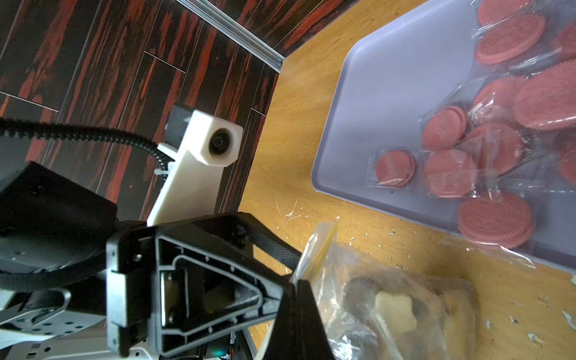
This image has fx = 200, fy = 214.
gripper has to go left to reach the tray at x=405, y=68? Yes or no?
No.
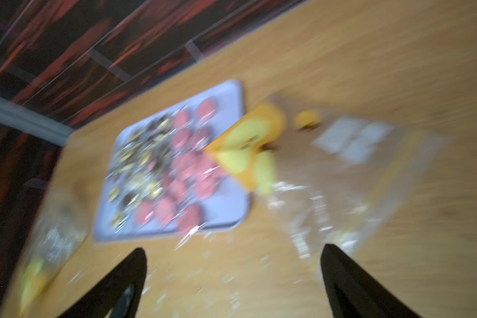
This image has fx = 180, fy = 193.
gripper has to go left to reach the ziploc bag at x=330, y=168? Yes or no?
No.
